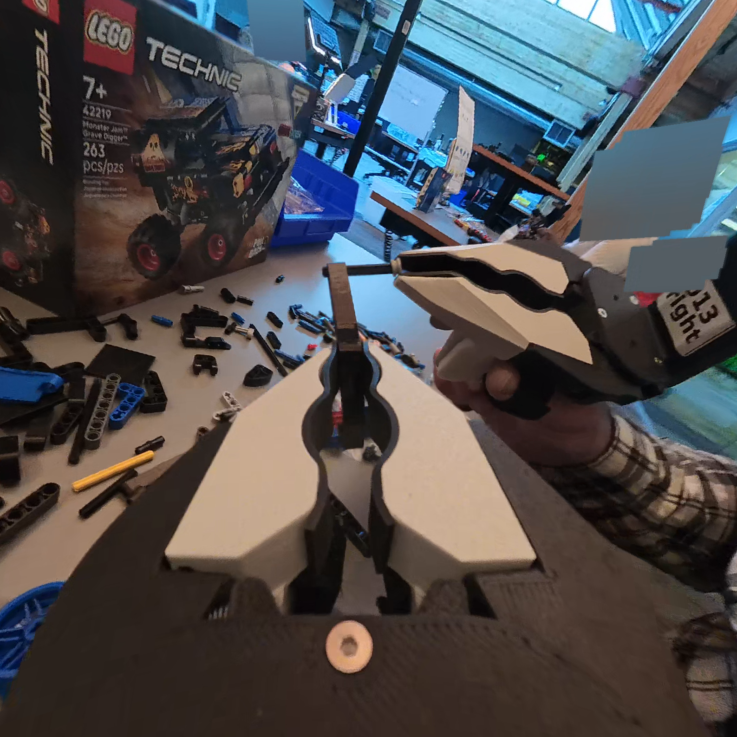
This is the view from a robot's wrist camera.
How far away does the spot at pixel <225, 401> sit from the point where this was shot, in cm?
26.4
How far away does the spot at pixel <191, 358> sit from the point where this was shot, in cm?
28.3
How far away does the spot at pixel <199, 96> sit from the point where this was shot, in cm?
26.2
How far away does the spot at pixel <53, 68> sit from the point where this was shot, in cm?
18.6
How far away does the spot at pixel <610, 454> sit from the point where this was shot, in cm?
28.4
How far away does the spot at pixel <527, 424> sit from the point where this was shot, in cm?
24.5
